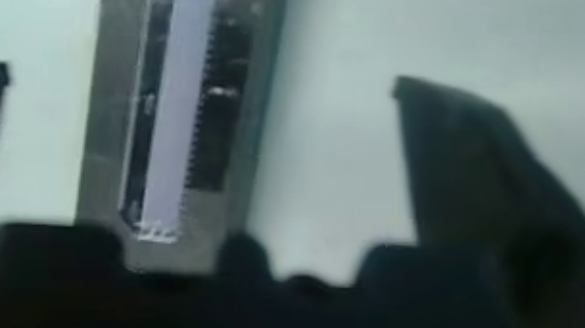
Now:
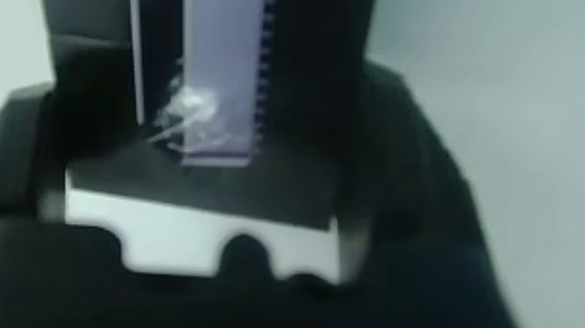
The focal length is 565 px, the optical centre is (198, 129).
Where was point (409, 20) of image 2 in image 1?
out of view
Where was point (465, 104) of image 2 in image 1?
out of view
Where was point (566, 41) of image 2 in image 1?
out of view
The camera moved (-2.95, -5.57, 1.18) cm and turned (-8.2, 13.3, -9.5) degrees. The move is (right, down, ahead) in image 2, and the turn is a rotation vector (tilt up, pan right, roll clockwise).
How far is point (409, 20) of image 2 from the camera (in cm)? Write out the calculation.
Same point in image 1: out of view, so can't triangulate
Depth ≈ 16.2 cm
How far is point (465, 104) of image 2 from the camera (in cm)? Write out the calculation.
Same point in image 1: out of view, so can't triangulate
Depth ≈ 16.6 cm
